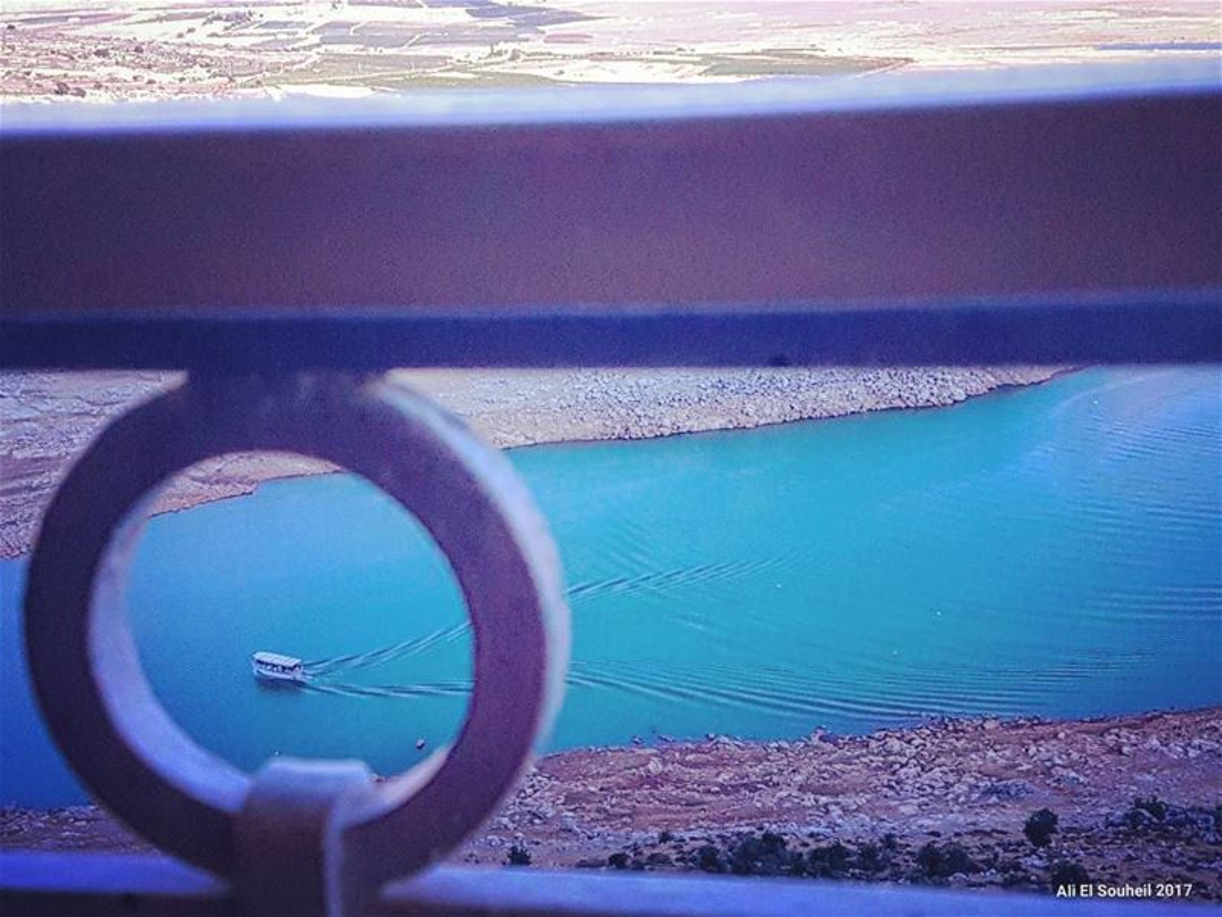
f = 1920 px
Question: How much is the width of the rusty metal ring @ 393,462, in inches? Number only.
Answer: 4.4

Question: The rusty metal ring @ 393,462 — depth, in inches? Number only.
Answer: 15.4

